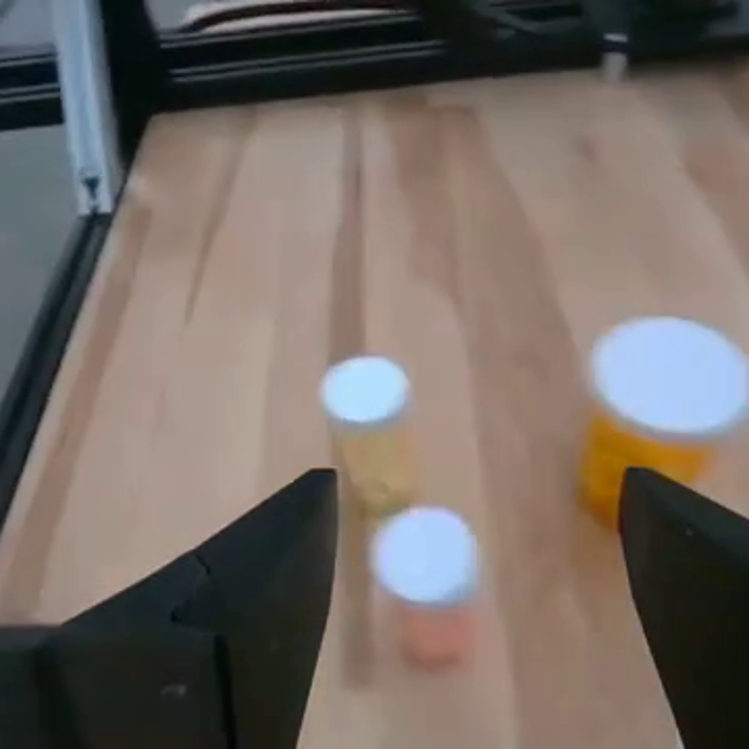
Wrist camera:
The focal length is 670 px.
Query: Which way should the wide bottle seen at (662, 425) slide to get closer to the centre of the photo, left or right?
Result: left
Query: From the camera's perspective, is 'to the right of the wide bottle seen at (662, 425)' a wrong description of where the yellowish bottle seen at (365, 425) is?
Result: yes
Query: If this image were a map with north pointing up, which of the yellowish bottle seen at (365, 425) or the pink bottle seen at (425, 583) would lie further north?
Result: the yellowish bottle
